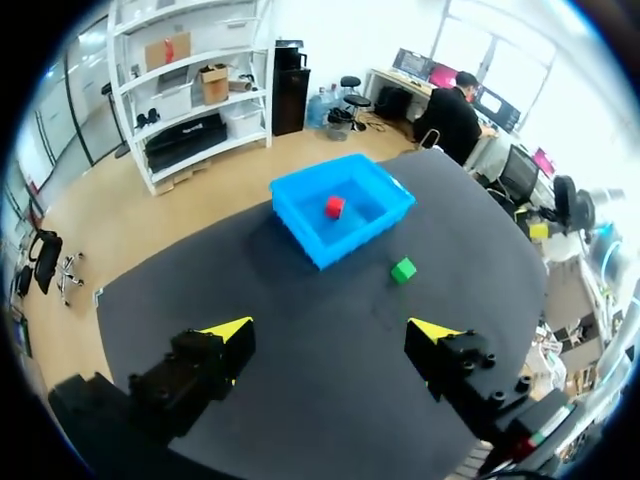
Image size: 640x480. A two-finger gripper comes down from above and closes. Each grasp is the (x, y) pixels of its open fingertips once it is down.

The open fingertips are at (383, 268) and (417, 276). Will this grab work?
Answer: Yes

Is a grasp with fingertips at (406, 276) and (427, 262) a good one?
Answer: No

